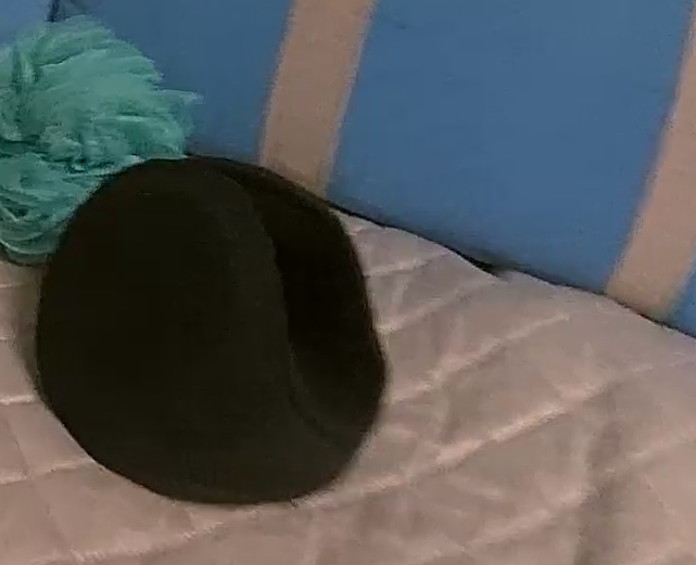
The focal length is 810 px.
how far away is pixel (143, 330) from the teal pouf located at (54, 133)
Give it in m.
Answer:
I get 0.135 m.
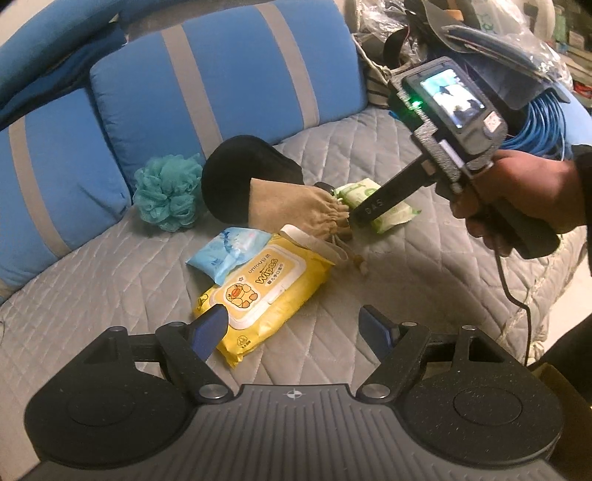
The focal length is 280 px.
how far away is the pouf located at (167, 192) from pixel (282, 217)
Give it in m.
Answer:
I get 0.189 m.
